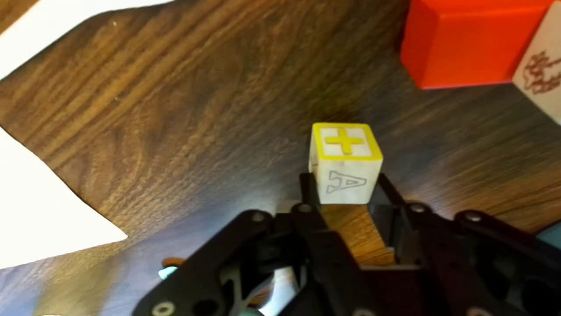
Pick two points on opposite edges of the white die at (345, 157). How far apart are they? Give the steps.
True size ≈ 4.0 cm
Endpoints: (345, 123), (345, 203)
Size in the image = 203 - 123 = 80 px
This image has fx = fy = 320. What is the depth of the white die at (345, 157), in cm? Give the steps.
Distance from the camera = focal length × true size / size in the image = 320 × 4.0 / 80 = 16.0 cm
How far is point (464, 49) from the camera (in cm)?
11.6
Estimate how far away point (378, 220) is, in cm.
15.1
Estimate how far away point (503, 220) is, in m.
0.240
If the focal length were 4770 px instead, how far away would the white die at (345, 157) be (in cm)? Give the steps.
Distance from the camera = focal length × true size / size in the image = 4770 × 4.0 / 80 = 238.5 cm
